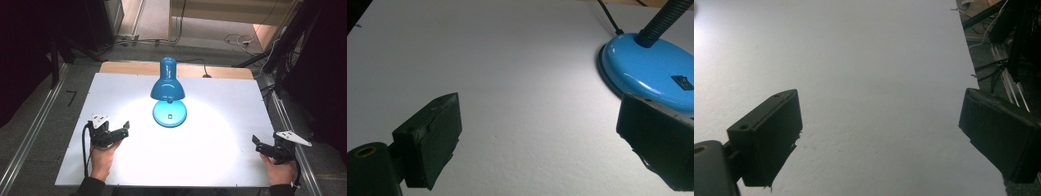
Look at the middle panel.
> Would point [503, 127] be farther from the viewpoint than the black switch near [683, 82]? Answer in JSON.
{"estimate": false}
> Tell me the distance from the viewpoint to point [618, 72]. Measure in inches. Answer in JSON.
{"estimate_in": 8.0}
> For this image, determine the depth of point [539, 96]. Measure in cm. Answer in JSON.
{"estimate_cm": 18.7}
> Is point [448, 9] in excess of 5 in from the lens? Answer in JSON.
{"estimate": true}
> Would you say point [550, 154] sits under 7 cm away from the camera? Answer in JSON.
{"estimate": false}
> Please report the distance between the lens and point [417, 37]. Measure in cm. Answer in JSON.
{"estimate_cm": 21.7}
